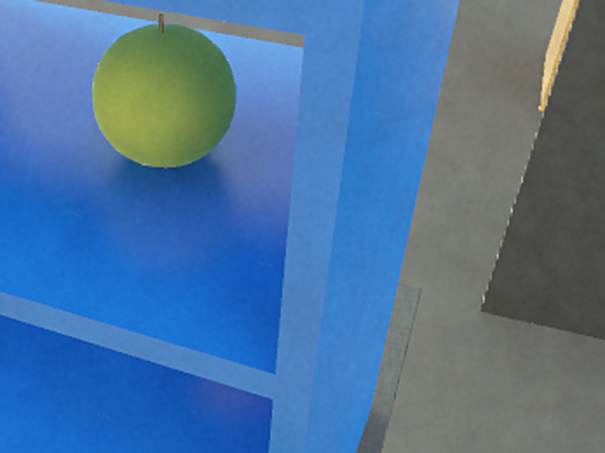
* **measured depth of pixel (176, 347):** 371 mm
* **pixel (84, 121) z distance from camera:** 520 mm
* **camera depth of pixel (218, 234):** 437 mm
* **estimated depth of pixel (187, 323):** 382 mm
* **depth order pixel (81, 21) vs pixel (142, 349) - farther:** Pixel (81, 21)
